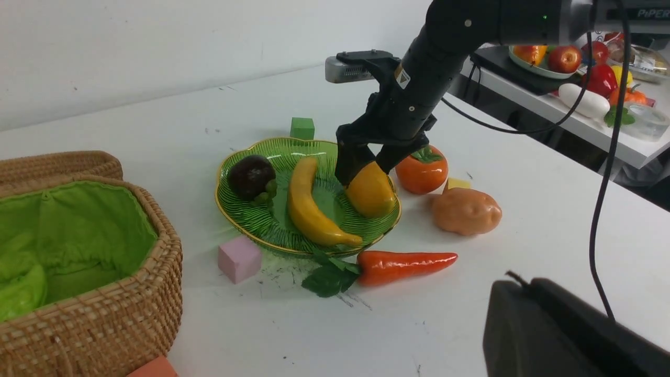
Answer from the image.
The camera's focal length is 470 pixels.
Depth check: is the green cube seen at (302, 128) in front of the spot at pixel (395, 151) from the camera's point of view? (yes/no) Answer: no
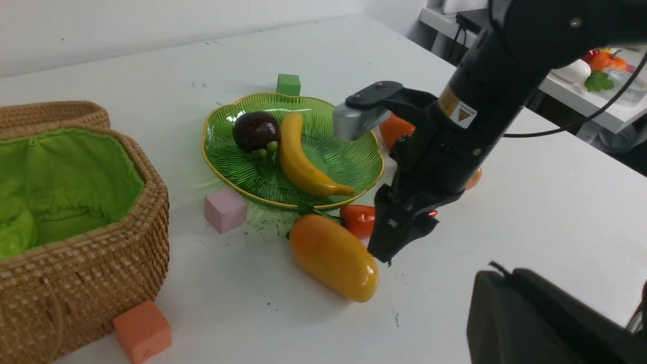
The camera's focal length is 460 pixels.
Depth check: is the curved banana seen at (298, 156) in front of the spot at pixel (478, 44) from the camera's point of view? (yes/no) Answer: no
